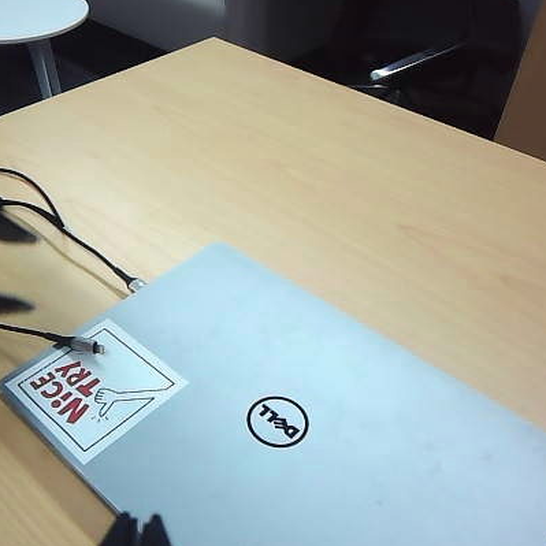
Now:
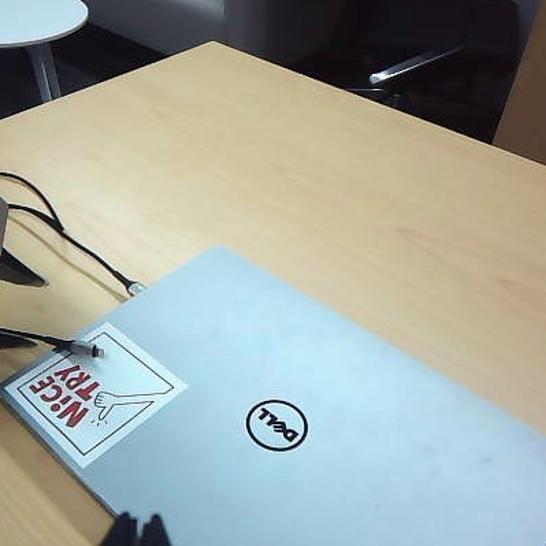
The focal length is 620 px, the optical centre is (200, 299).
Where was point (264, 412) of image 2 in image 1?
[265, 409]
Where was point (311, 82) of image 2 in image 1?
[311, 79]
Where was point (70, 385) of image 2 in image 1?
[71, 381]
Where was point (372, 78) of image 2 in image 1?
[373, 75]
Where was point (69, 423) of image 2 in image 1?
[69, 419]
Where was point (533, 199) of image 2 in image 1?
[534, 196]
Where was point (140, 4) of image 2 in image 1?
[140, 1]
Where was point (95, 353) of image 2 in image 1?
[95, 349]
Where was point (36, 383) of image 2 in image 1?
[36, 380]
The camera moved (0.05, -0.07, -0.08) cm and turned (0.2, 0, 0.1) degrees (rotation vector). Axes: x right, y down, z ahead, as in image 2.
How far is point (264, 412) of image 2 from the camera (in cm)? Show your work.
In image 1: (265, 409)
Lens distortion: small
With the camera's turn undone = (265, 409) rotated by (-0.2, 0, -0.1) degrees = (265, 411)
Parallax in x = 265 − 264 = 1 px, too small to triangulate
Depth ≈ 41.5 cm
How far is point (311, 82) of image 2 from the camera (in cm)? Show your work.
In image 1: (311, 79)
Lens distortion: small
With the camera's turn undone = (311, 79) rotated by (-0.2, 0, -0.1) degrees = (310, 81)
Parallax in x = 310 − 311 = -1 px, too small to triangulate
Depth ≈ 85.3 cm
